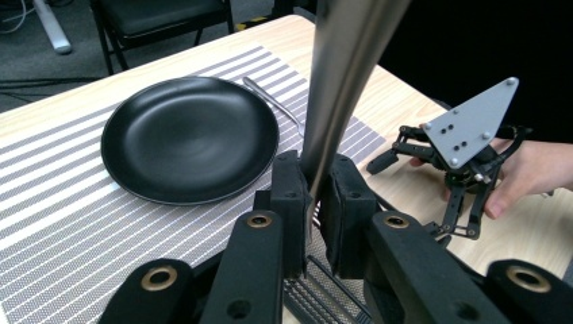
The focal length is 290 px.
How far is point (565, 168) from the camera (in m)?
0.293
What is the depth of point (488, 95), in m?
0.257
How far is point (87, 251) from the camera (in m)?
0.290
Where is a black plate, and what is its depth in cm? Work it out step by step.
Location: (189, 139)
Endpoints: (102, 140), (277, 140)
Size in the image = 277 - 102 = 175 px
Physical size ~ 20.7 cm
Distance = focal length * physical size / size in the image = 290 * 20.7 / 175 = 34.3 cm
